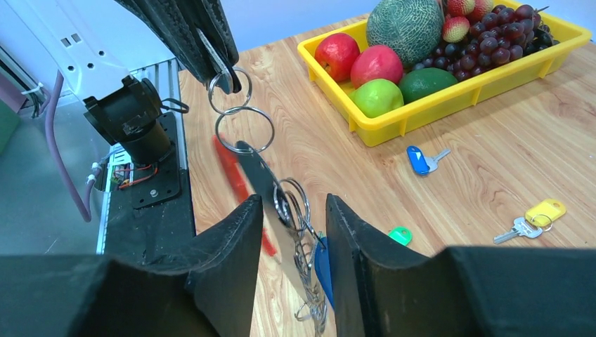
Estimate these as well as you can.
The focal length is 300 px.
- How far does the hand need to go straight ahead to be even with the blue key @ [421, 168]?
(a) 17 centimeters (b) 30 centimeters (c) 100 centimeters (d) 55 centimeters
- a
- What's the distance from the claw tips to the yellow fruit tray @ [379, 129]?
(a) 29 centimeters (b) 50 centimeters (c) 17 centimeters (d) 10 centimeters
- a
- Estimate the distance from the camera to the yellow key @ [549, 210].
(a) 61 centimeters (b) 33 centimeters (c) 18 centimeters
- b
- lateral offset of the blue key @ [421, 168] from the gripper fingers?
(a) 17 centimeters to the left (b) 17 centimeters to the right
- b
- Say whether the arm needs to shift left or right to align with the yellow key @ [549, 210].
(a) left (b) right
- b
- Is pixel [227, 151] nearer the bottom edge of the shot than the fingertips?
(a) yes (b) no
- b
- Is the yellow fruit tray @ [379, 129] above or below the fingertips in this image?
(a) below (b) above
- b
